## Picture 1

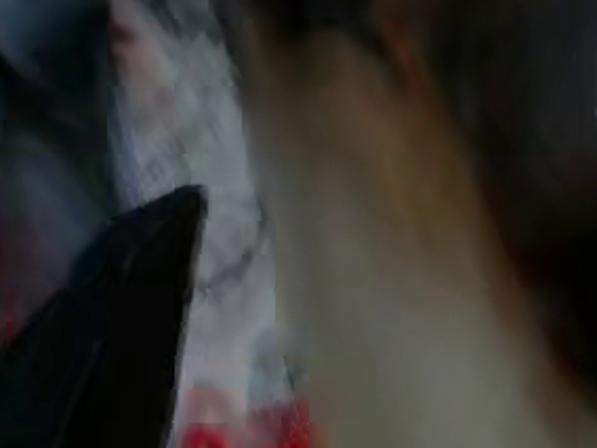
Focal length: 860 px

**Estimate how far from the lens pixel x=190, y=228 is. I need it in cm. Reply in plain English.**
Roughly 10.8 centimeters from the viewpoint.

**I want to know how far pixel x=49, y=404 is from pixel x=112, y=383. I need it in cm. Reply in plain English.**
Approximately 0.8 centimeters.

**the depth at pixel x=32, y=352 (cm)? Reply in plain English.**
About 8.2 centimeters from the camera.

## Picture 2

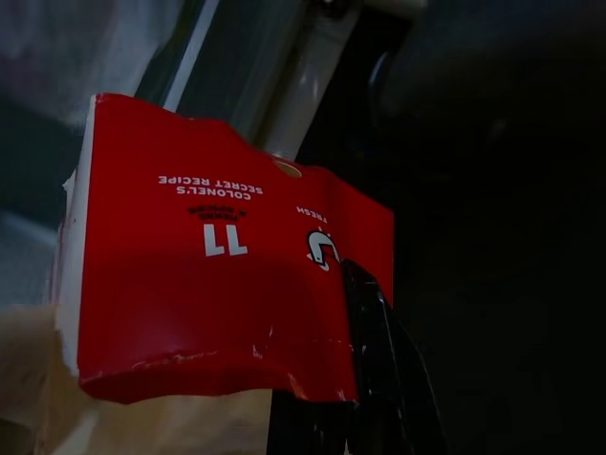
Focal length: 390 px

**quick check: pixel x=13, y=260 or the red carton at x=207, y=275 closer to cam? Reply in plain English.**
The closer one is the red carton at x=207, y=275.

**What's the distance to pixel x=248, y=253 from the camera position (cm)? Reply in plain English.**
7.8 centimeters from the camera.

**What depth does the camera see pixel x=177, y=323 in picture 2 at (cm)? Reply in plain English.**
Its depth is about 6.5 centimeters.

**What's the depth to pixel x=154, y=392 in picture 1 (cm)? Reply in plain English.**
Its depth is about 9.3 centimeters.

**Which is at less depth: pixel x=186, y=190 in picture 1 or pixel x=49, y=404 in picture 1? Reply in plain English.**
That's pixel x=49, y=404 in picture 1.

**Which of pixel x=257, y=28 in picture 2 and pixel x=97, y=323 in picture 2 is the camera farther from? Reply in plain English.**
Pixel x=257, y=28 in picture 2 lies farther out.

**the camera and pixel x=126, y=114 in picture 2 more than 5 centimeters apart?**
yes

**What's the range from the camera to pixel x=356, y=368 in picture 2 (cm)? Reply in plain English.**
7.0 centimeters or so.

